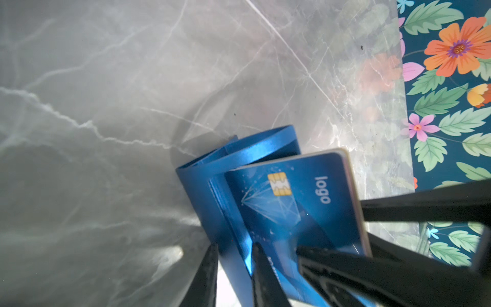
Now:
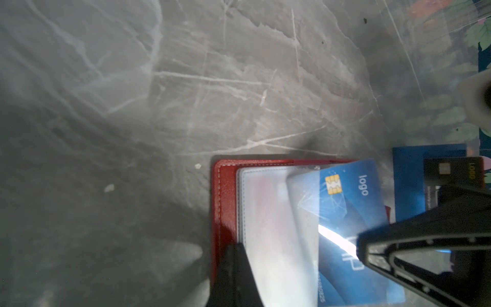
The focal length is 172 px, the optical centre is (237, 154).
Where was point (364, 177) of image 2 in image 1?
moved
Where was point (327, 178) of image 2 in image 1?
moved
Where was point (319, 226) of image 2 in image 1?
out of view
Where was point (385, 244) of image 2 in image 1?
moved
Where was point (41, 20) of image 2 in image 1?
out of view
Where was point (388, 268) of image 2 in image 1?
moved
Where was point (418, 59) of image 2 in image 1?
out of view
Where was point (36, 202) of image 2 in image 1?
out of view
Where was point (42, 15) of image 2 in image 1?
out of view
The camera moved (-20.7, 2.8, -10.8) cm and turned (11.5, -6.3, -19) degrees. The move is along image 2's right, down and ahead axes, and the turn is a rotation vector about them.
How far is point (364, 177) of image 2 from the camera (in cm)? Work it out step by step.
Match in image 1: it moved, so can't triangulate
Estimated depth ≈ 11.2 cm
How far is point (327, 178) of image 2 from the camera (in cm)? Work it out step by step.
Match in image 1: it moved, so can't triangulate
Estimated depth ≈ 11.3 cm
